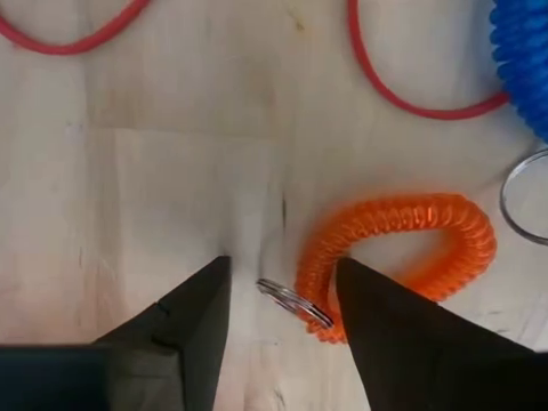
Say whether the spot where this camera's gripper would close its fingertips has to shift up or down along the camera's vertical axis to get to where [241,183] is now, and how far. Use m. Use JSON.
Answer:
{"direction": "up", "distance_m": 0.025}

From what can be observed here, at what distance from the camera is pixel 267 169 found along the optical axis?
3.63 inches

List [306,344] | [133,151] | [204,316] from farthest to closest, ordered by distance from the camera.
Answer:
[306,344] > [133,151] > [204,316]

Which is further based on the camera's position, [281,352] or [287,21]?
[281,352]

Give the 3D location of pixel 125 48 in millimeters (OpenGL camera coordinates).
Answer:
(-33, 35, -80)

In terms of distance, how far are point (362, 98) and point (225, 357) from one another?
3.53 inches

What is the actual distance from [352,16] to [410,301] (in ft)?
0.198

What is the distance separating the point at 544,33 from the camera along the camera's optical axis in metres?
0.070

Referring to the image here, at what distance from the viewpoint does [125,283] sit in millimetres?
108

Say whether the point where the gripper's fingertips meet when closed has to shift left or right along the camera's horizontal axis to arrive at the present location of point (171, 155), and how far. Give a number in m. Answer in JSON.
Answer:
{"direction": "left", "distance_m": 0.032}

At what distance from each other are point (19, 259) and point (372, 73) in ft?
0.356

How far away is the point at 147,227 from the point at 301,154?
4.6 centimetres

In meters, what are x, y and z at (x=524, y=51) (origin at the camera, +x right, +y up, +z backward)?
(0.048, 0.029, -0.072)

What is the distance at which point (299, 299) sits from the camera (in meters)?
0.105

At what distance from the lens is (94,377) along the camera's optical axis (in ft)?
0.111

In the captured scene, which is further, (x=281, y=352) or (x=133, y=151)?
(x=281, y=352)

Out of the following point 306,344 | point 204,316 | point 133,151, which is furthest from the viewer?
point 306,344

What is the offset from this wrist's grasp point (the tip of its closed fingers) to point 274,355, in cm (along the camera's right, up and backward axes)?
(-0.6, -3.0, -1.0)

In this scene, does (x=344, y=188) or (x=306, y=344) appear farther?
(x=306, y=344)

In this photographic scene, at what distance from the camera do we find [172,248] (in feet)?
0.335

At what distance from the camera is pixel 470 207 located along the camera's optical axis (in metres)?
0.091

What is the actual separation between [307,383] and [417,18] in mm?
111

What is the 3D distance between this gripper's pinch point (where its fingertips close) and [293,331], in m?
0.021

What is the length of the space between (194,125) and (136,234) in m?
0.036

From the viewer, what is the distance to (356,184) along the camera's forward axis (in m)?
0.094

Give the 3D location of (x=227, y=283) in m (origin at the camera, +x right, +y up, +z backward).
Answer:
(-0.011, -0.019, -0.090)

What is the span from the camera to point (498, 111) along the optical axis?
8.6cm
